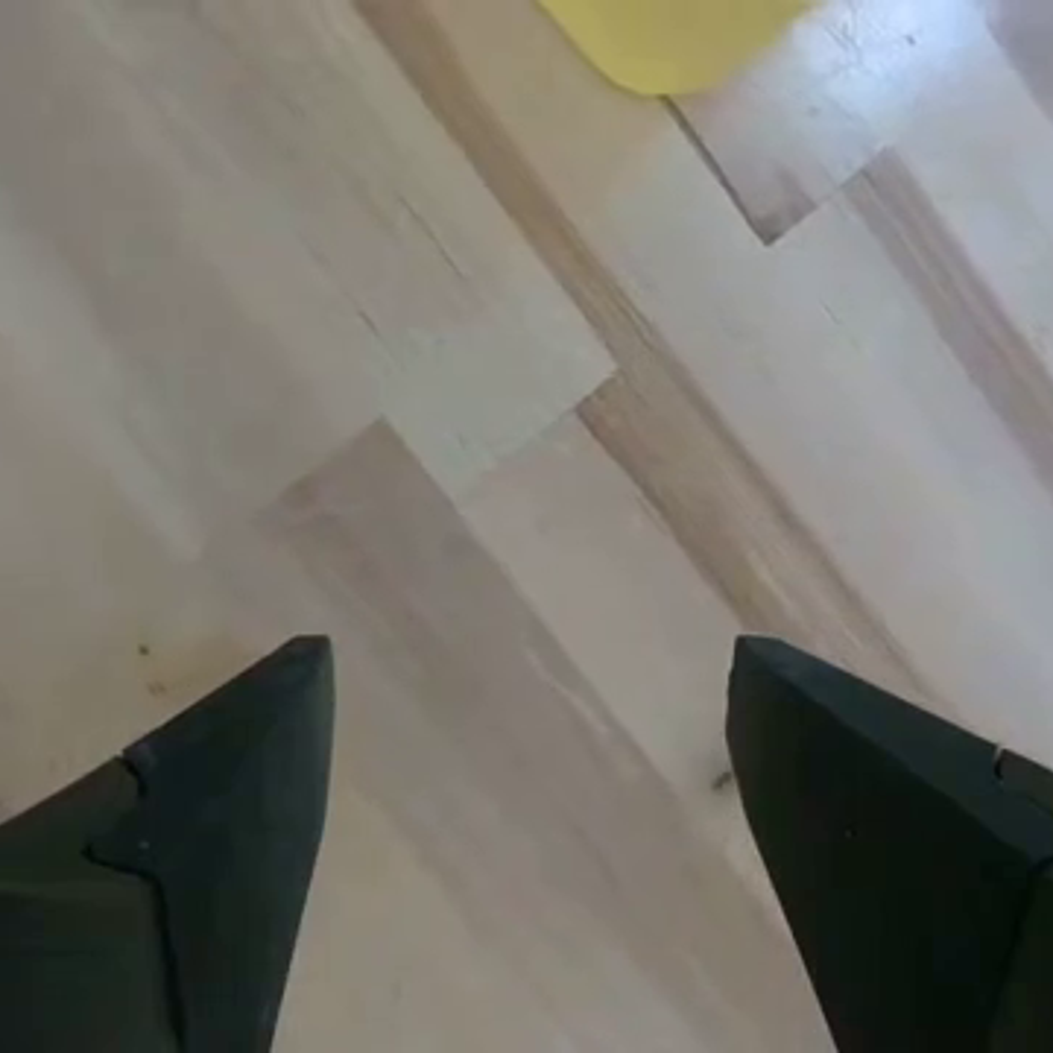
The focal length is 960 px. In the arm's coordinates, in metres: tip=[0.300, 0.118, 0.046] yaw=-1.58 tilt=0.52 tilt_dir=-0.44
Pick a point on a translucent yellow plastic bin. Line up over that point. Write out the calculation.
Translucent yellow plastic bin: at (671, 45)
Going straight down, the gripper lands at: (441, 669)
Offset right in the image ≈ 0.048 m
Offset up in the image ≈ 0.125 m
Image right, in the arm's axes = (cos(yaw), sin(yaw)) = (cos(-1.58), sin(-1.58)) = (-0.009, -1.000)
Image up, in the arm's axes = (-sin(yaw), cos(yaw)) = (1.000, -0.009)
Move = offset right × image right + offset up × image up = 0.048 × (-0.009, -1.000) + 0.125 × (1.000, -0.009) = (0.125, -0.049) m
Goal = tip + move = (0.300, 0.118) + (0.125, -0.049) = (0.425, 0.069) m
Distance to move = √(0.125² + (-0.049)²) = 0.134 m
Lined up before moving (within 0.02 m)? 0.134 ≥ 0.02, so no
